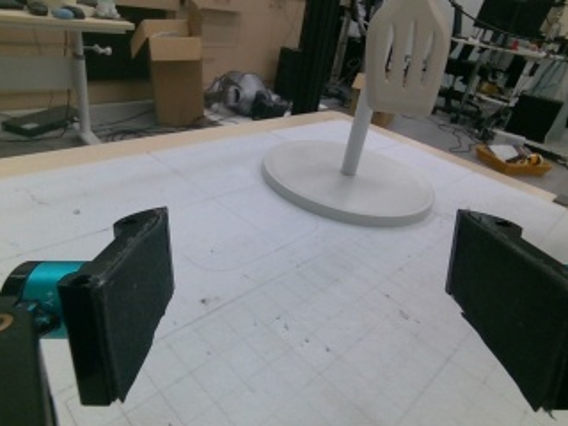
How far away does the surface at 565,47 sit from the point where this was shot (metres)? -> around 3.366 m
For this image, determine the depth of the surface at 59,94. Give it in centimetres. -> around 208.6 cm
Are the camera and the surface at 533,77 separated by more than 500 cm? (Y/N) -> N
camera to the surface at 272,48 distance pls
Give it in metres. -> around 3.257 m
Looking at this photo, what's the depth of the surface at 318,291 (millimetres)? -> around 294 mm
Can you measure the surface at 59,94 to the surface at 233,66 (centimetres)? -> around 135.5 cm
